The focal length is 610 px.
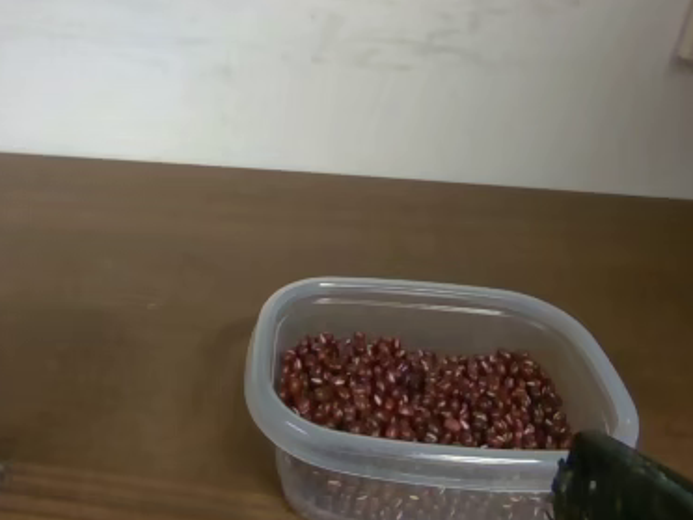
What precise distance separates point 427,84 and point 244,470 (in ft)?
1.377

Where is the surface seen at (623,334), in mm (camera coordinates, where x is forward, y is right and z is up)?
(441, 188, -51)

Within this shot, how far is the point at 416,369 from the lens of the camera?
31.4 centimetres

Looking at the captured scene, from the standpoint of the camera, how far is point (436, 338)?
13.03 inches

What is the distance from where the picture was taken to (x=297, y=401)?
0.274m

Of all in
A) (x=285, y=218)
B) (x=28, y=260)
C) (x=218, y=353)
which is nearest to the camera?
(x=218, y=353)

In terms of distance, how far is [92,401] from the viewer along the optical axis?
1.066 ft

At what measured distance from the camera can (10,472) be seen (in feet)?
0.915

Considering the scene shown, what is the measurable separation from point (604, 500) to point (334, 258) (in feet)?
1.318

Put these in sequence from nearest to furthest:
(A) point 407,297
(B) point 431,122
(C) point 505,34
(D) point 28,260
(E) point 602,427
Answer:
(E) point 602,427
(A) point 407,297
(D) point 28,260
(C) point 505,34
(B) point 431,122

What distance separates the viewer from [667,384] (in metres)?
0.400

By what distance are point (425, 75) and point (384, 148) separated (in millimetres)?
82

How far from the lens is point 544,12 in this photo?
1.849 ft

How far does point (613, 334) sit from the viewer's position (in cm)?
44.0

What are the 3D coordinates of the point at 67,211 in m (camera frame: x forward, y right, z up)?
(0.504, -0.244, 0.042)

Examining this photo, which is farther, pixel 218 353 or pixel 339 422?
pixel 218 353

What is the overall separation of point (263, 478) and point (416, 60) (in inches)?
16.63

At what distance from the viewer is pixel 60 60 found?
55.4 centimetres

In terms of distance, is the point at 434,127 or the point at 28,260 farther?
the point at 434,127

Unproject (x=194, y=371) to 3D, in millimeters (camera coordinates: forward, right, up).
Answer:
(356, -91, -67)

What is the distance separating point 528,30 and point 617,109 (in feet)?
0.407

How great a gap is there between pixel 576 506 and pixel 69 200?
520 mm

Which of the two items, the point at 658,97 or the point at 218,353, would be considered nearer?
the point at 218,353
